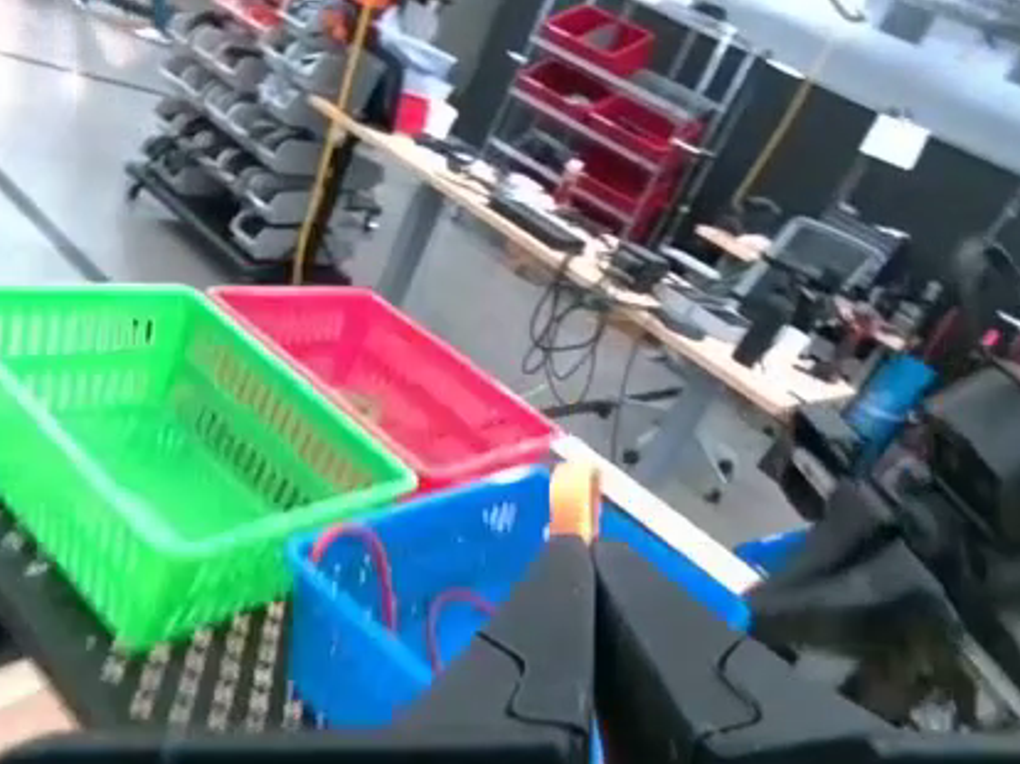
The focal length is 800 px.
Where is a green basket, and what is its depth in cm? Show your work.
Pixel: (161, 449)
Opposite edges: (18, 521), (243, 333)
Apparent size = √((243 - 18)² + (521 - 333)²) = 293 px
True size ≈ 11.7 cm
Distance = focal length × true size / apparent size = 800 × 11.7 / 293 = 31.9 cm
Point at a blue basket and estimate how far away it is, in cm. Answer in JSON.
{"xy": [464, 536], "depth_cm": 32.7}
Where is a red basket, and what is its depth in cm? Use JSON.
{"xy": [457, 425], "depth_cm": 42.9}
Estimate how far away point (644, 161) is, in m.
4.41
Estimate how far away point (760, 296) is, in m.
2.63
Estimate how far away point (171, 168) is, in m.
3.15
